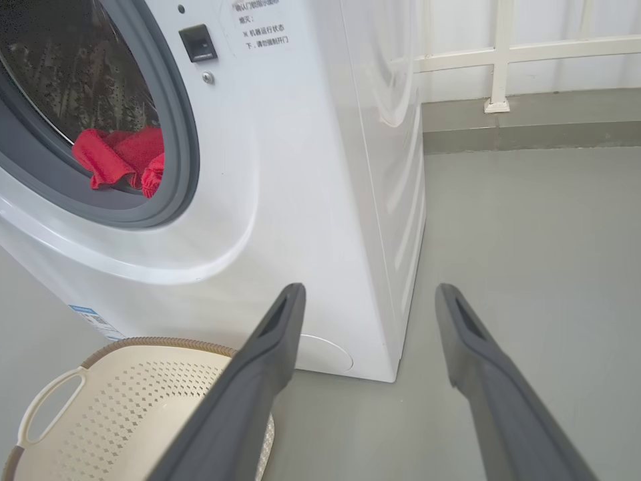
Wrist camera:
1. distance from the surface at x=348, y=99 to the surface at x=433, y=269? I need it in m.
I get 0.444 metres.
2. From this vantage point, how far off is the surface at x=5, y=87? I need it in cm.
39.4 centimetres, roughly.
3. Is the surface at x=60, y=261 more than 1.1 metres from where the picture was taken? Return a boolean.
false
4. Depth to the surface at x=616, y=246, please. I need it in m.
Roughly 0.522 metres.
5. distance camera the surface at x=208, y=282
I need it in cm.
Looks like 40.3 centimetres.
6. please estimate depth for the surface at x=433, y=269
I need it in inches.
Roughly 23.6 inches.
